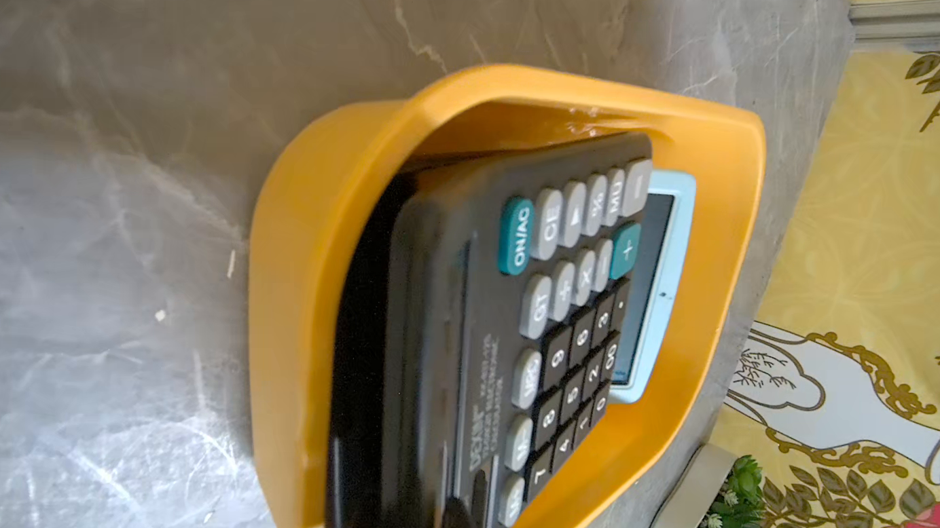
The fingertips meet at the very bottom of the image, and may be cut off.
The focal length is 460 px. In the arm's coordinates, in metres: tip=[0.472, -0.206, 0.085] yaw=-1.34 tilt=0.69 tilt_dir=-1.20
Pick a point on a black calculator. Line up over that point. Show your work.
Black calculator: pixel (561, 309)
Spot straight below the gripper: (260, 358)
Error right in the image ~ 0.066 m
Error up in the image ~ 0.023 m
Image right, in the arm's axes = (cos(yaw), sin(yaw)) = (cos(-1.34), sin(-1.34)) = (0.229, -0.973)
Image up, in the arm's axes = (-sin(yaw), cos(yaw)) = (0.973, 0.229)
Move = error right * image right + error up * image up = 0.066 * (0.229, -0.973) + 0.023 * (0.973, 0.229) = (0.037, -0.059) m
Goal = tip + move = (0.472, -0.206) + (0.037, -0.059) = (0.509, -0.265) m
Distance to move = sqrt(0.037**2 + (-0.059)**2) = 0.070 m
Already lined up (within 0.02 m)? 0.070 >= 0.02, so no
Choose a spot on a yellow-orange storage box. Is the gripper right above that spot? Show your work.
Yellow-orange storage box: pixel (315, 295)
Spot straight below the gripper: (260, 358)
Error right in the image ~ -0.010 m (measured in the arm's xy plane; from this camera angle, the point appears right of the landing spot)
Error up in the image ~ 0.049 m
Image right, in the arm's axes = (cos(yaw), sin(yaw)) = (cos(-1.34), sin(-1.34)) = (0.229, -0.973)
Image up, in the arm's axes = (-sin(yaw), cos(yaw)) = (0.973, 0.229)
Move = error right * image right + error up * image up = -0.010 * (0.229, -0.973) + 0.049 * (0.973, 0.229) = (0.045, 0.021) m
Goal = tip + move = (0.472, -0.206) + (0.045, 0.021) = (0.517, -0.185) m
Distance to move = sqrt(0.045**2 + 0.021**2) = 0.050 m
Lined up (within 0.02 m)? 0.050 >= 0.02, so no
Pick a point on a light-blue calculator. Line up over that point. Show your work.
Light-blue calculator: pixel (661, 295)
Spot straight below the gripper: (260, 358)
Error right in the image ~ 0.187 m
Error up in the image ~ -0.016 m (measured in the arm's xy plane; from this camera angle, the point appears above the landing spot)
Image right, in the arm's axes = (cos(yaw), sin(yaw)) = (cos(-1.34), sin(-1.34)) = (0.229, -0.973)
Image up, in the arm's axes = (-sin(yaw), cos(yaw)) = (0.973, 0.229)
Move = error right * image right + error up * image up = 0.187 * (0.229, -0.973) + (-0.016) * (0.973, 0.229) = (0.027, -0.186) m
Goal = tip + move = (0.472, -0.206) + (0.027, -0.186) = (0.499, -0.392) m
Distance to move = sqrt(0.027**2 + (-0.186)**2) = 0.188 m
Already lined up (within 0.02 m)? 0.188 >= 0.02, so no
